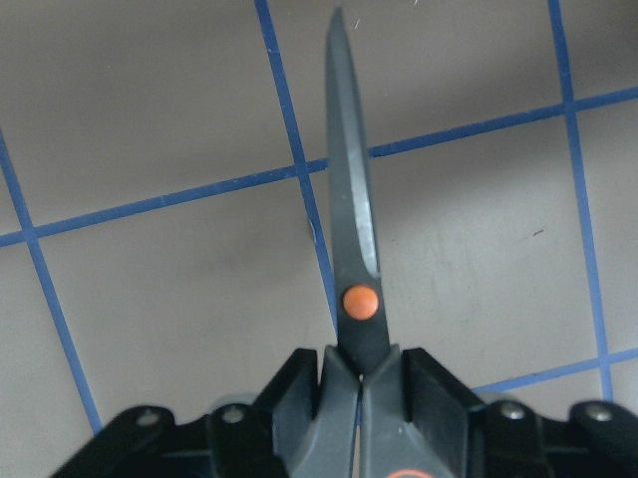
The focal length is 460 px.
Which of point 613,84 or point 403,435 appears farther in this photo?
point 613,84

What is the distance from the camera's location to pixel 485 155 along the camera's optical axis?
0.408 m

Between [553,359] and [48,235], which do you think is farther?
[553,359]

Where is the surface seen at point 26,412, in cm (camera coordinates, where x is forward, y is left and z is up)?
(41.7, 27.0, -15.9)

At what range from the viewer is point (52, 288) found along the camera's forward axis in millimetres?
404

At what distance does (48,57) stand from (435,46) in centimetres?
32.4

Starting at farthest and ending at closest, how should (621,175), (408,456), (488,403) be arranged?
(621,175), (408,456), (488,403)

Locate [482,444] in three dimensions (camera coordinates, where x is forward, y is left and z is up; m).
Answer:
(0.088, -0.030, -0.039)

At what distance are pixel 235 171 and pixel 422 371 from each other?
1.010 ft

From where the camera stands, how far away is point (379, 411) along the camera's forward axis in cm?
13.1

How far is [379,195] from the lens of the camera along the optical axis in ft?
1.335

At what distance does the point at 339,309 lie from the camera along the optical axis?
0.445 feet

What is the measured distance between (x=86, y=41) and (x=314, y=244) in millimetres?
254

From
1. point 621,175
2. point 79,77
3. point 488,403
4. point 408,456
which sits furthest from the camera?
point 621,175

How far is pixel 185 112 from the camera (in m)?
0.390

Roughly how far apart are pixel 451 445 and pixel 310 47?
35.4cm

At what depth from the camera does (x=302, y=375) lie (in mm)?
124

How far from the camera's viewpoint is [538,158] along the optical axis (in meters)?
0.410

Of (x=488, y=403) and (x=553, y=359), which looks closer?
(x=488, y=403)

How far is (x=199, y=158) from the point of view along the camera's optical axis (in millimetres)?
396

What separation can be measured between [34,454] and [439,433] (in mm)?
453

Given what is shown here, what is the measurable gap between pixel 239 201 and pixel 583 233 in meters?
0.313

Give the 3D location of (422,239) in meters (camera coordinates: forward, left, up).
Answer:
(0.413, -0.089, -0.001)
